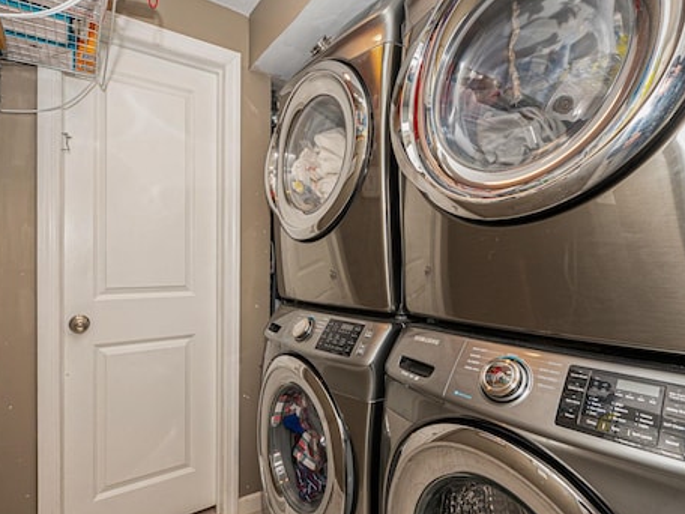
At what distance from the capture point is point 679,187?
60 cm

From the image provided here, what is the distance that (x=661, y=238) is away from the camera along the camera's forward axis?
0.62m

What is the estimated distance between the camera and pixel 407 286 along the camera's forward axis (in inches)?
41.4

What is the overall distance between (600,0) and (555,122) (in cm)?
21

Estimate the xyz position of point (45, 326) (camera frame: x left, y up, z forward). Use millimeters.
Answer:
(1103, -260, 1426)

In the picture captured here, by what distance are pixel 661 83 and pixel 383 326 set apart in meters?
0.75

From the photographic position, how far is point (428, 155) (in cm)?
91

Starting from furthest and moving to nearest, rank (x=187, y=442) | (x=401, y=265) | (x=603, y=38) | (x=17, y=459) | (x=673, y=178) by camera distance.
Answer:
(x=187, y=442) > (x=17, y=459) > (x=401, y=265) > (x=603, y=38) > (x=673, y=178)

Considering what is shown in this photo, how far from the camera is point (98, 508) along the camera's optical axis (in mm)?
1566

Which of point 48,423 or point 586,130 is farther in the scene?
point 48,423

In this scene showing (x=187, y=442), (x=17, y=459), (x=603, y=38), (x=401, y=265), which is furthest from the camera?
(x=187, y=442)

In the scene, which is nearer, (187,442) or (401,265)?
(401,265)

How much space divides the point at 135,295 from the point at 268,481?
94cm

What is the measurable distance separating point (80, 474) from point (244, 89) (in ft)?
5.95

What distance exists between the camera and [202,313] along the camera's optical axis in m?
1.83

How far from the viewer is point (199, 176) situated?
1843mm

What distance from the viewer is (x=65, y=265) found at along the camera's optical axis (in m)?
1.51

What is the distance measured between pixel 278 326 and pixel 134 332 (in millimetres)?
680

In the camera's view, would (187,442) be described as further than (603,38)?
Yes

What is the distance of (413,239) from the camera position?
1020mm

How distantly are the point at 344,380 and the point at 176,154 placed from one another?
51.6 inches

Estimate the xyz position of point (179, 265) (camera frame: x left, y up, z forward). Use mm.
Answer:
(746, -40, 1782)

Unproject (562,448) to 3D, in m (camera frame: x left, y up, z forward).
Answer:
(-0.35, -0.30, 0.64)
